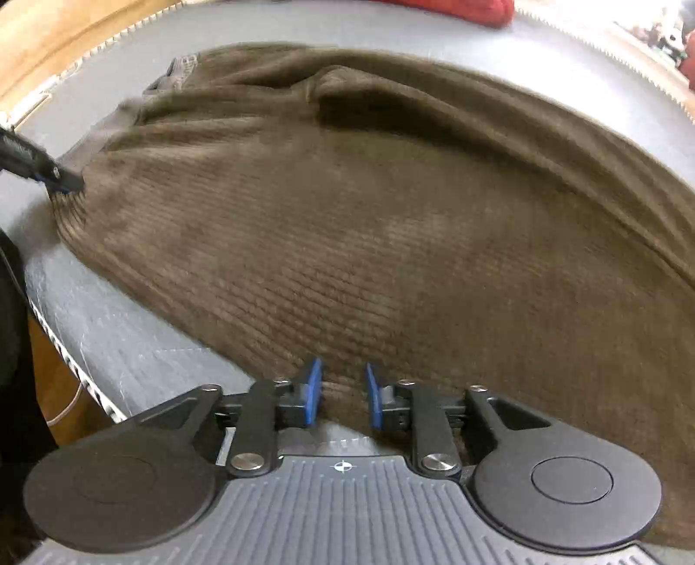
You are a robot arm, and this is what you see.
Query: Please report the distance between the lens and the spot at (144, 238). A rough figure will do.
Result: The camera is 224 mm from the spot at (144, 238).
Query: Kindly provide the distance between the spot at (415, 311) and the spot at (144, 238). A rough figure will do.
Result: Approximately 210 mm.
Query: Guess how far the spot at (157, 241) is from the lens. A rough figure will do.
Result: Looks like 223 mm.
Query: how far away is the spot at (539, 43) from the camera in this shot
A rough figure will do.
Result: I'd estimate 614 mm.
